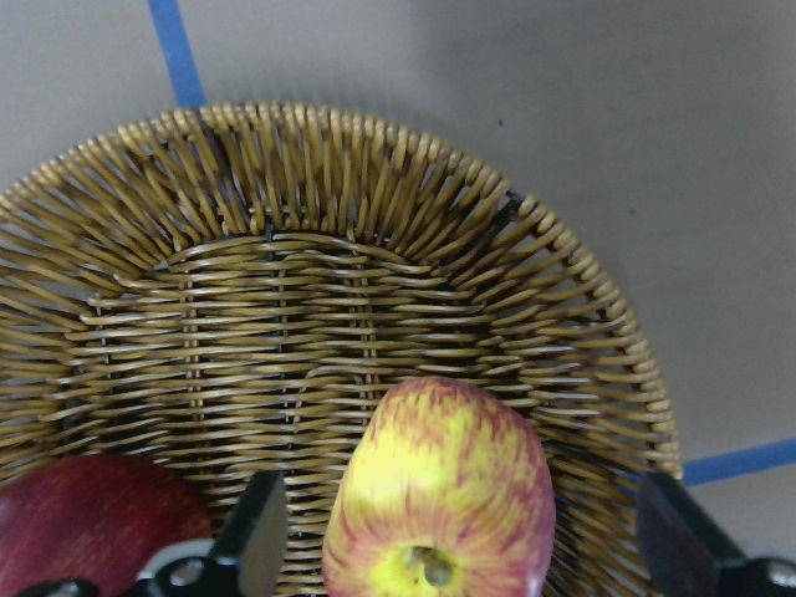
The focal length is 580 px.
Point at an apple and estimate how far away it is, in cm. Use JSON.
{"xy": [435, 496], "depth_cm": 14.1}
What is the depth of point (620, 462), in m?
0.19
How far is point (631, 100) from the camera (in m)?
0.20
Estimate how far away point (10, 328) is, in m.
0.19
